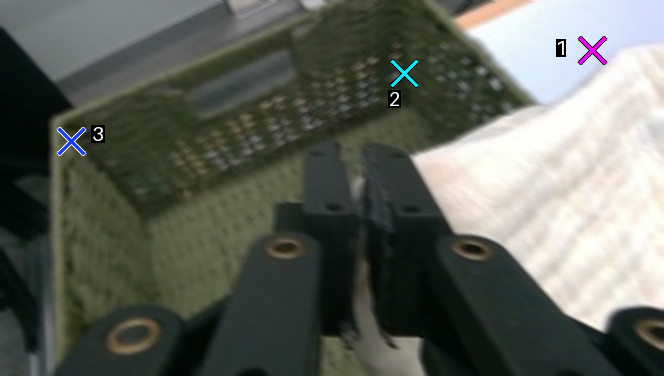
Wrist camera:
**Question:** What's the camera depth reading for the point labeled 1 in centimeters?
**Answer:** 39.3

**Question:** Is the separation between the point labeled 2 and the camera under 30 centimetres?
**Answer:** no

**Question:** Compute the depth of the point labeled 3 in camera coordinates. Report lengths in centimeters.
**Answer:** 30.0

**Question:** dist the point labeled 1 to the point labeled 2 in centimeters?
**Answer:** 16.9

